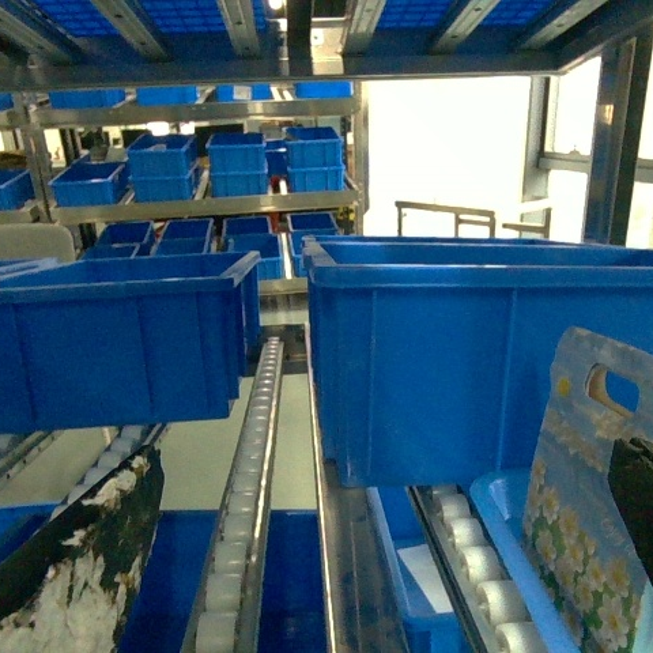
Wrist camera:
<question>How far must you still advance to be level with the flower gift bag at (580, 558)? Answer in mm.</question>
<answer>112 mm.</answer>
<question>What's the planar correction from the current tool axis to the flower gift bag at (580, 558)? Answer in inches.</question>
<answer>Right by 4.7 in and down by 6.9 in.</answer>
